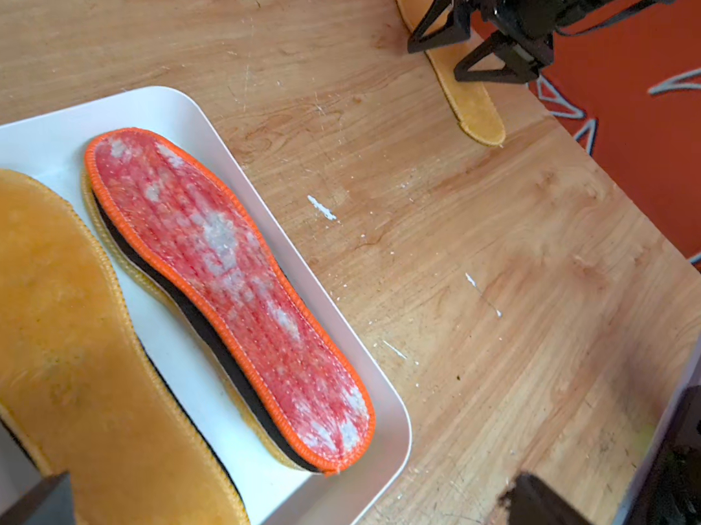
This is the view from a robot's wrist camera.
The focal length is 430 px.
<question>Verify: the spot at (639, 40) has smaller depth from the camera than the spot at (657, 471). (Y/N)</question>
<answer>N</answer>
<question>For the spot at (287, 401) and the spot at (435, 10), whose distance to the camera is larger? Answer in a sentence.</question>
<answer>The spot at (435, 10) is more distant.</answer>
<question>What's the distance from my viewpoint to the spot at (494, 346)? (Unit: m) Tell me briefly.</question>
<answer>Roughly 0.365 m.</answer>
<question>Guess how far the spot at (43, 151) is from the lens. (Unit: m) Tell me briefly.</question>
<answer>Estimated at 0.237 m.</answer>
<question>Does the spot at (507, 333) fall at a range of less than 0.69 m from the camera? (Y/N)</question>
<answer>Y</answer>
<question>What's the distance between the spot at (639, 40) and the spot at (287, 401)? (Unit: m) Tell me briefly.</question>
<answer>Roughly 0.560 m.</answer>
